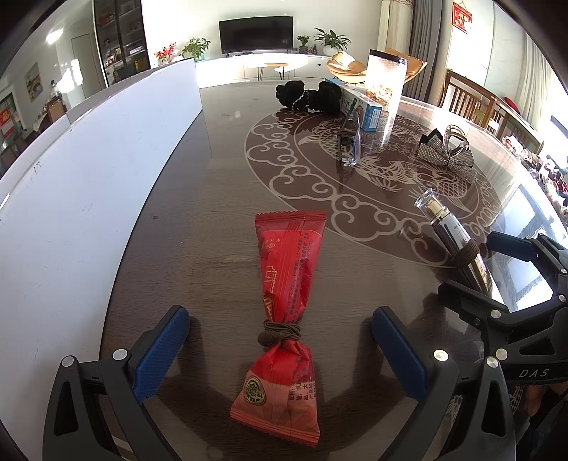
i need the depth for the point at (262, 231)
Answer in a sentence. The point at (262, 231) is at a depth of 0.114 m.
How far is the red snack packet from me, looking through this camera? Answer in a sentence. The red snack packet has a depth from the camera of 0.090 m.
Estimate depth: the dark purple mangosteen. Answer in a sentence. I'd need a view that shows the dark purple mangosteen, and this one doesn't.
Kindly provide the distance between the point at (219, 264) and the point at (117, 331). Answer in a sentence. The point at (219, 264) and the point at (117, 331) sit about 0.085 m from each other.
